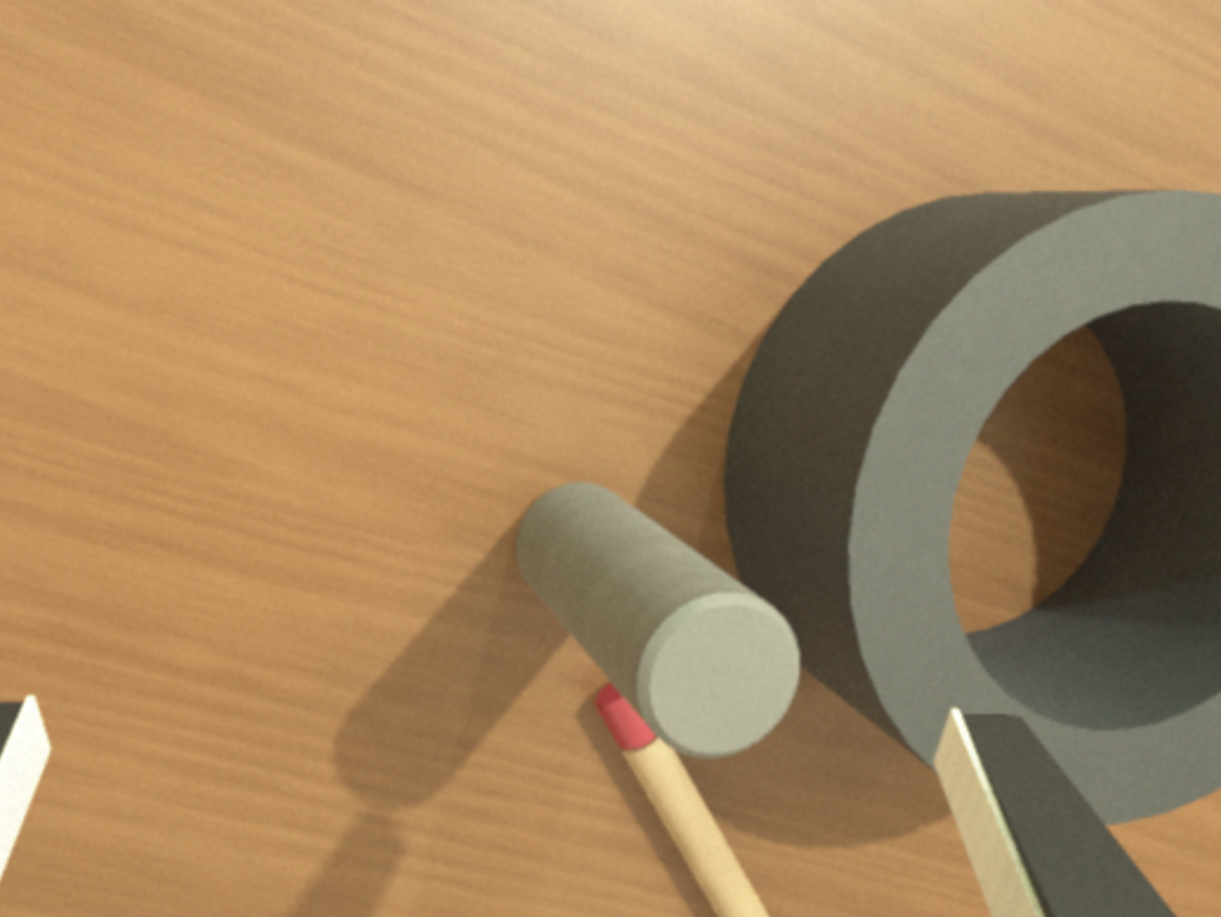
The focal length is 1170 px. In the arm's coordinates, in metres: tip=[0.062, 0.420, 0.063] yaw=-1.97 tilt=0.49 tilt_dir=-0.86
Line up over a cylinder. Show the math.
Cylinder: pixel (661, 621)
Spot straight below the gripper: (380, 523)
Error right in the image ≈ 0.030 m
Error up in the image ≈ 0.003 m
Image right, in the arm's axes = (cos(yaw), sin(yaw)) = (cos(-1.97), sin(-1.97)) = (-0.389, -0.921)
Image up, in the arm's axes = (-sin(yaw), cos(yaw)) = (0.921, -0.389)
Move = error right * image right + error up * image up = 0.030 * (-0.389, -0.921) + 0.003 * (0.921, -0.389) = (-0.009, -0.029) m
New position = tip + move = (0.062, 0.420) + (-0.009, -0.029) = (0.053, 0.391) m
Length of the move = sqrt((-0.009)^2 + (-0.029)^2) = 0.030 m
Lined up before moving (within 0.02 m)? 0.030 >= 0.02, so no
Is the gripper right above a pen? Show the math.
Pen: pixel (715, 868)
Spot straight below the gripper: (380, 523)
Error right in the image ≈ 0.068 m
Error up in the image ≈ -0.073 m
Image right, in the arm's axes = (cos(yaw), sin(yaw)) = (cos(-1.97), sin(-1.97)) = (-0.389, -0.921)
Image up, in the arm's axes = (-sin(yaw), cos(yaw)) = (0.921, -0.389)
Move = error right * image right + error up * image up = 0.068 * (-0.389, -0.921) + (-0.073) * (0.921, -0.389) = (-0.094, -0.034) m
New position = tip + move = (0.062, 0.420) + (-0.094, -0.034) = (-0.032, 0.386) m
Length of the move = sqrt((-0.094)^2 + (-0.034)^2) = 0.100 m
Lined up (within 0.02 m)? 0.100 >= 0.02, so no
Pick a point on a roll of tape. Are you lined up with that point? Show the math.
Roll of tape: pixel (1184, 531)
Spot straight below the gripper: (380, 523)
Error right in the image ≈ 0.161 m
Error up in the image ≈ -0.005 m
Image right, in the arm's axes = (cos(yaw), sin(yaw)) = (cos(-1.97), sin(-1.97)) = (-0.389, -0.921)
Image up, in the arm's axes = (-sin(yaw), cos(yaw)) = (0.921, -0.389)
Move = error right * image right + error up * image up = 0.161 * (-0.389, -0.921) + (-0.005) * (0.921, -0.389) = (-0.067, -0.146) m
New position = tip + move = (0.062, 0.420) + (-0.067, -0.146) = (-0.005, 0.274) m
Length of the move = sqrt((-0.067)^2 + (-0.146)^2) = 0.161 m
Lined up (within 0.02 m)? 0.161 >= 0.02, so no
